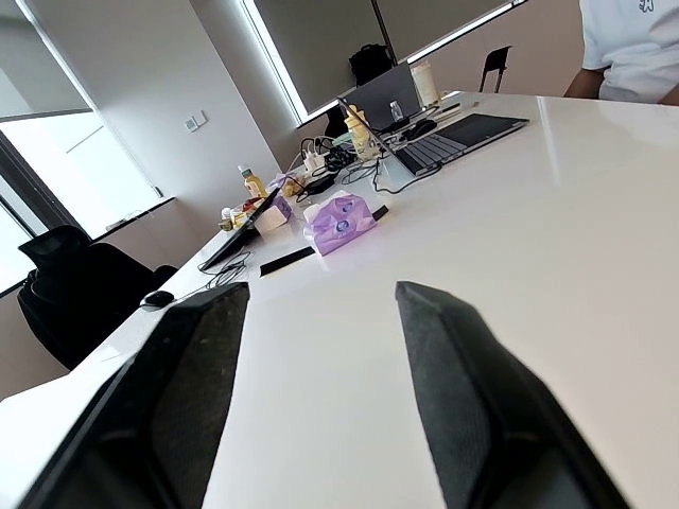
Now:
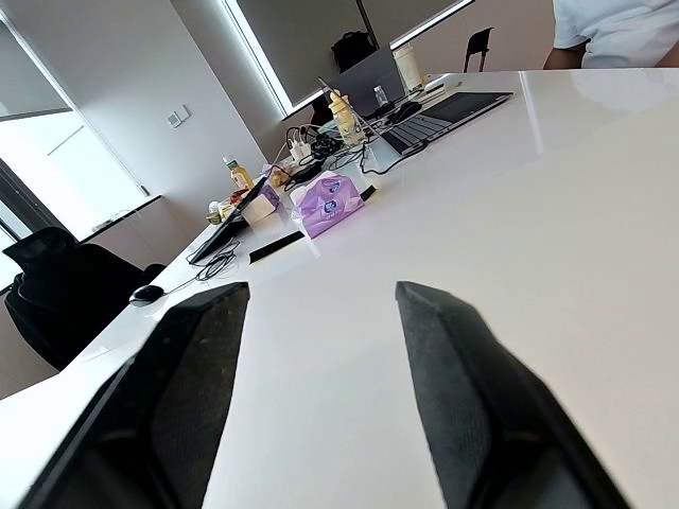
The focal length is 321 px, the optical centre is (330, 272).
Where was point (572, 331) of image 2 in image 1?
[583, 382]
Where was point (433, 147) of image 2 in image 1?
[447, 170]
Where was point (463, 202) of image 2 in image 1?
[476, 231]
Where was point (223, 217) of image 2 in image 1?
[235, 225]
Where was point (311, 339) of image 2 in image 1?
[319, 364]
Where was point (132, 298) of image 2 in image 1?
[142, 303]
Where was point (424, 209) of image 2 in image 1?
[437, 235]
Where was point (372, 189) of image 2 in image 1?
[385, 209]
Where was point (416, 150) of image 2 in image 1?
[430, 171]
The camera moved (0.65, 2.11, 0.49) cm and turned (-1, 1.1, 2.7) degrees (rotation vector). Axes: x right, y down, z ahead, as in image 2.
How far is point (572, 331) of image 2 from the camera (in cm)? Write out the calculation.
Same point in image 1: (583, 382)
Lens distortion: small
Corrected for the turn = (583, 382) rotated by (1, -1.1, -2.7) degrees = (576, 363)
Parallax in y = 363 − 331 = 32 px
Pixels from centre = 363 − 272 = 91 px
Depth = (focal length × move down − pixels from centre × move ahead) / parallax = (321 × 2.11 − 91 × 0.49) / 32 = (677.31 − 44.59) / 32 = 632.72 / 32 = 19.8 cm
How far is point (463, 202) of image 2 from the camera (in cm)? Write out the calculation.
Same point in image 1: (476, 231)
Lens distortion: small
Corrected for the turn = (476, 231) rotated by (1, -1.1, -2.7) degrees = (467, 219)
Parallax in y = 219 − 202 = 17 px
Pixels from centre = 219 − 272 = -53 px
Depth = (focal length × move down − pixels from centre × move ahead) / parallax = (321 × 2.11 − (-53) × 0.49) / 17 = (677.31 − (-25.97)) / 17 = 703.28 / 17 = 41.4 cm
